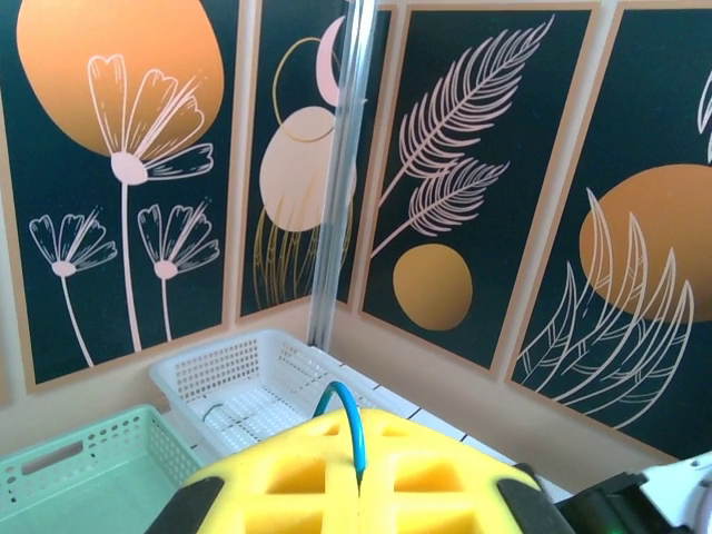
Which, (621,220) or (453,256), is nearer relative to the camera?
(621,220)

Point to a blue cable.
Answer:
(347,406)

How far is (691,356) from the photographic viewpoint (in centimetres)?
63.3

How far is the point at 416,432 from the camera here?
0.263 feet

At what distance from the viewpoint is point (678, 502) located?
0.303 m

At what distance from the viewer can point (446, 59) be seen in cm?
76.9

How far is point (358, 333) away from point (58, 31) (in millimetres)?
754

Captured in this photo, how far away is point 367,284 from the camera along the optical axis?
0.979 m

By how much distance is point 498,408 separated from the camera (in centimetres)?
83.4

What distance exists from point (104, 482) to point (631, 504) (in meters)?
0.628

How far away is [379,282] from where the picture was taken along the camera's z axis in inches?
37.67

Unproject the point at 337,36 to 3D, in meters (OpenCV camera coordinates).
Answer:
(-0.031, -0.444, 0.832)

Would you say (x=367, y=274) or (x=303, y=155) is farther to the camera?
(x=367, y=274)

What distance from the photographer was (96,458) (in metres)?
0.603

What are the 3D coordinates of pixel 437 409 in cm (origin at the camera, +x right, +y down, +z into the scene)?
(17.5, 29.2, 91.4)

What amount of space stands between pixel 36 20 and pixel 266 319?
0.617m

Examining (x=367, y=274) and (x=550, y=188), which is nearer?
(x=550, y=188)

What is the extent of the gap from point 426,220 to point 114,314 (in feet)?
1.856
